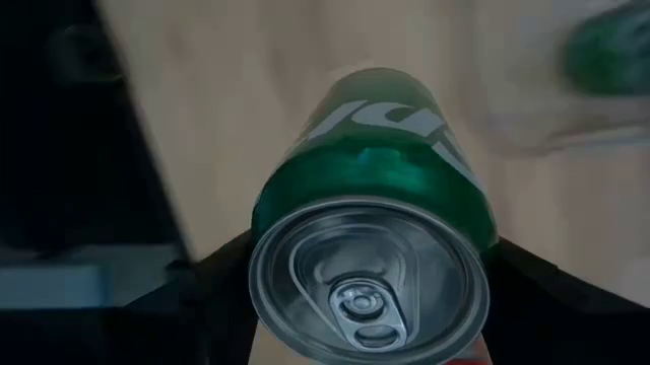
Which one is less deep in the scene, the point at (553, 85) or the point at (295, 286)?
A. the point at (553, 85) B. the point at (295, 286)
B
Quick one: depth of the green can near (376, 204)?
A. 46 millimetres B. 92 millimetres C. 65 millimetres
C
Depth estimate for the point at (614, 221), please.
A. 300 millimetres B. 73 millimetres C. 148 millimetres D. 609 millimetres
A
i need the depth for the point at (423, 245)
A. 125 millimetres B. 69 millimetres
B
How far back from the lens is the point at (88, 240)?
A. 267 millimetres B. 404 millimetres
B
